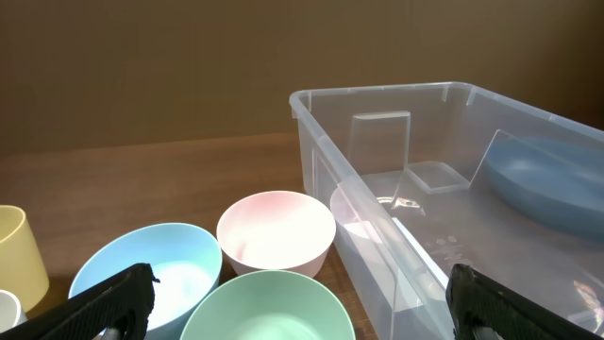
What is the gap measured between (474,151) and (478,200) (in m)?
0.073

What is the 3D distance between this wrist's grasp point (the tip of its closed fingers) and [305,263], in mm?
180

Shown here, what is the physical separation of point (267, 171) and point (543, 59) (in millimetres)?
657

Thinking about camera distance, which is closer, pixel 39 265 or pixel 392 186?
pixel 39 265

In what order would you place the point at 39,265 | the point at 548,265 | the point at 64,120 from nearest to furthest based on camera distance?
the point at 39,265 → the point at 548,265 → the point at 64,120

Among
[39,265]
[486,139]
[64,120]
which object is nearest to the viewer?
[39,265]

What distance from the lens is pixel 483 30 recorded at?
0.605m

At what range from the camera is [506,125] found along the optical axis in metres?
0.387

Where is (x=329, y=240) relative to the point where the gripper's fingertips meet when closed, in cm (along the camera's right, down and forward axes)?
(2.6, 3.2, 19.5)

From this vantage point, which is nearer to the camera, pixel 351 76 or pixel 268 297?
pixel 268 297

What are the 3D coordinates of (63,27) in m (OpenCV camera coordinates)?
(-0.365, -0.218, 0.462)

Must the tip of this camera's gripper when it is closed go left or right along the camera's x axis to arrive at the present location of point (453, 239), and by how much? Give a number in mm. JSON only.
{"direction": "right", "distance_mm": 177}

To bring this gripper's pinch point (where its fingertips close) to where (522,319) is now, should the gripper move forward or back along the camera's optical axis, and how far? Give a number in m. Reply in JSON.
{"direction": "back", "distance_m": 0.031}

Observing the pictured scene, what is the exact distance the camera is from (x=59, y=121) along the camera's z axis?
0.526 m

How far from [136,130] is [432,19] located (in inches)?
23.26

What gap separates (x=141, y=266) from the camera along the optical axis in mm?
89

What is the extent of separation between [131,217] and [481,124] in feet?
1.598

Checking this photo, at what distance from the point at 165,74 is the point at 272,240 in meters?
0.363

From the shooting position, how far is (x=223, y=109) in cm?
57.6

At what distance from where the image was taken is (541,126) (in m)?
0.344

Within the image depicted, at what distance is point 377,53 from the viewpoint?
584 mm

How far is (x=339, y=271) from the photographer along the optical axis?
12.47 inches

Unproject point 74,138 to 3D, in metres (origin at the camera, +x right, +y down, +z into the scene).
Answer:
(-0.412, -0.059, 0.545)

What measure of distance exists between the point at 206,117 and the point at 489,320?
1.867 ft

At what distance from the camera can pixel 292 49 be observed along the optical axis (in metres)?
0.548

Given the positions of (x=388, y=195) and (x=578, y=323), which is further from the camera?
(x=388, y=195)

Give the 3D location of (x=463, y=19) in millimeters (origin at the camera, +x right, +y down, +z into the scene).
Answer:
(309, -292, 585)
